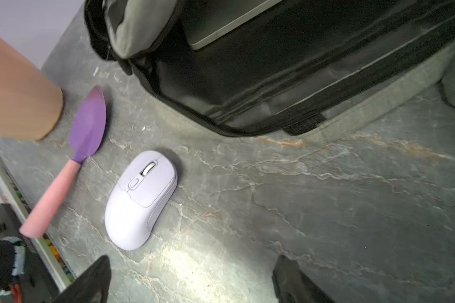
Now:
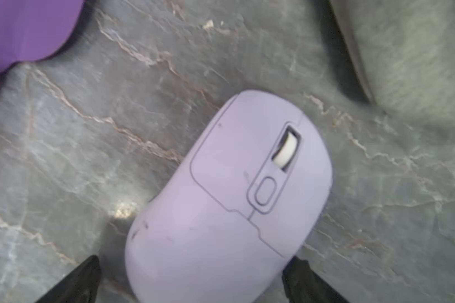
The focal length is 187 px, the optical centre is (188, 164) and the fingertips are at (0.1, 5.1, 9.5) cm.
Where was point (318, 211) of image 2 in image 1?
[164, 189]
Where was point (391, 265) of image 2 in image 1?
[229, 224]
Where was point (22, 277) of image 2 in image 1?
[80, 236]
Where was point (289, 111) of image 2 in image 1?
[155, 155]
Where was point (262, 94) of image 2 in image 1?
[149, 151]
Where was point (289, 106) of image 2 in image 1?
[157, 153]
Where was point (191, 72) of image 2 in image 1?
[137, 147]
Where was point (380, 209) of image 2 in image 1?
[219, 193]
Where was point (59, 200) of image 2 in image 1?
[93, 203]
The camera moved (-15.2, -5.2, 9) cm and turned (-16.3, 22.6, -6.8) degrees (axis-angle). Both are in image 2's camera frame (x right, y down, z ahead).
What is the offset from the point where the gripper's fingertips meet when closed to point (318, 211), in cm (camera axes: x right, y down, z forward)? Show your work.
In image 1: (164, 189)
Lens distortion: small
With the camera's turn undone = (164, 189) rotated by (16.3, -22.6, 6.8) degrees = (80, 126)
Parallax in x = 80 - 318 = -238 px
Pixels from centre = 80 - 188 = -108 px
Depth = (focal length · move right - pixels from centre · move ahead) / parallax = (187 · (-15.2) - (-108) · 9) / (-238) = (-2842.4 - (-972)) / (-238) = -1870.4 / (-238) = 7.9 cm
Right of the camera = (x - centre x) · depth / focal length = (318 - 188) · 7.9 / 187 = 5.5 cm
Down from the camera = (y - centre y) · depth / focal length = (211 - 164) · 7.9 / 187 = 2.0 cm
From the fingertips = (right, down, depth) - fingertips = (5.5, 2.0, 7.9) - (0.1, 5.1, 9.5) = (5.4, -3.1, -1.6) cm
Between the fingers? no
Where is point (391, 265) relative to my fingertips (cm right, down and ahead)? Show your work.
In image 1: (229, 224)
Lens distortion: small
With the camera's turn undone = (229, 224) rotated by (16.3, -22.6, 6.8) degrees = (150, 168)
Parallax in x = 150 - 391 = -241 px
Pixels from centre = 150 - 188 = -38 px
Depth = (focal length · move right - pixels from centre · move ahead) / parallax = (187 · (-15.2) - (-38) · 9) / (-241) = (-2842.4 - (-342)) / (-241) = -2500.4 / (-241) = 10.4 cm
Right of the camera ≈ 11.4 cm
Down from the camera ≈ 5.3 cm
From the fingertips = (right, down, depth) - fingertips = (11.4, 5.3, 10.4) - (0.1, 5.1, 9.5) = (11.3, 0.2, 0.9) cm
Between the fingers? no
